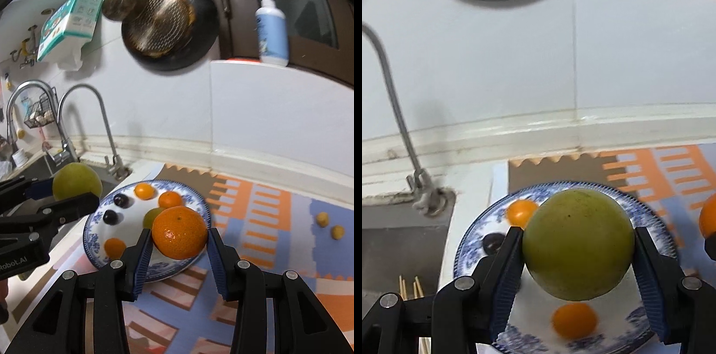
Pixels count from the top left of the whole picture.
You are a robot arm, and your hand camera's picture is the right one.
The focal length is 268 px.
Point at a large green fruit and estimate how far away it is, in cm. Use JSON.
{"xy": [578, 243], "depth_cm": 9.2}
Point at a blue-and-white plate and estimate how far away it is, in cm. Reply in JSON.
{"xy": [476, 239], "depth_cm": 25.5}
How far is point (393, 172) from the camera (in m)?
0.365
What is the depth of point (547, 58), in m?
0.334
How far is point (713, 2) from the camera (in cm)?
31.0
